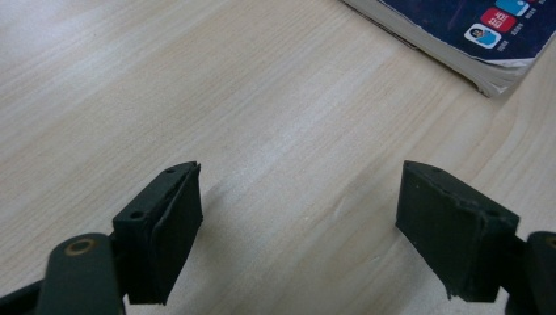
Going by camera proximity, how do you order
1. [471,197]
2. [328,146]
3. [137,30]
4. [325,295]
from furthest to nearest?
1. [137,30]
2. [328,146]
3. [325,295]
4. [471,197]

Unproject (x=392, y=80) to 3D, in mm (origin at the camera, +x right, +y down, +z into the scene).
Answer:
(53, -36, 132)

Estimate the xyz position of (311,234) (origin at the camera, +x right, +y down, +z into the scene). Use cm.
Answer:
(1.2, 2.9, 10.6)

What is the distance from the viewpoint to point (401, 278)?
10.1 centimetres

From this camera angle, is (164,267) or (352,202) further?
(352,202)

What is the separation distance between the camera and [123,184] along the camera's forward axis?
0.11 metres

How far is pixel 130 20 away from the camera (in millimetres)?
144

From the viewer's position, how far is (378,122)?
0.406 ft

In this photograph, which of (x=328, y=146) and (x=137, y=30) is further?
(x=137, y=30)

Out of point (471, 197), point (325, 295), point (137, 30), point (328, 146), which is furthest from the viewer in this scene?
point (137, 30)

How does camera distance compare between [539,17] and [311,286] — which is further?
[539,17]

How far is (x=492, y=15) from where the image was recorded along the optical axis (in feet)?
0.43

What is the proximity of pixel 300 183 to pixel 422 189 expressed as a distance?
0.155 ft

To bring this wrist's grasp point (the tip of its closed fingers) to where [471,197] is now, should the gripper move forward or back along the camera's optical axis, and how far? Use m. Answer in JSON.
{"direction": "back", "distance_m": 0.048}

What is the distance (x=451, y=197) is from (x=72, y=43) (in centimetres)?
17.2

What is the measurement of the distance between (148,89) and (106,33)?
0.04m

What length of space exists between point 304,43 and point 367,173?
7.1 centimetres

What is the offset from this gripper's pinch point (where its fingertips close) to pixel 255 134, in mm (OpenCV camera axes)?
(-19, -17, 8)

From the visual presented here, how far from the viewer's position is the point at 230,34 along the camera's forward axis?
141mm

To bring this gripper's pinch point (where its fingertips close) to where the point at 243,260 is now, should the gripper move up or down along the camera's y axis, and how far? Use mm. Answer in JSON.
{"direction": "down", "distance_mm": 30}

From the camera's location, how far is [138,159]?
0.384 feet

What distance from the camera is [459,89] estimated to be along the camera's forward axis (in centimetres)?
13.0

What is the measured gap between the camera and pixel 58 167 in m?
0.12

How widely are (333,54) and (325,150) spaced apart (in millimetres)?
51

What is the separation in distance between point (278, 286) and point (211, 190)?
0.04 meters

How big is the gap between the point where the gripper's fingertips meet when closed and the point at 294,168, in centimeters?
0.5

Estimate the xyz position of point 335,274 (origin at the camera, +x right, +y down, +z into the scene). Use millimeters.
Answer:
(20, 42, 101)
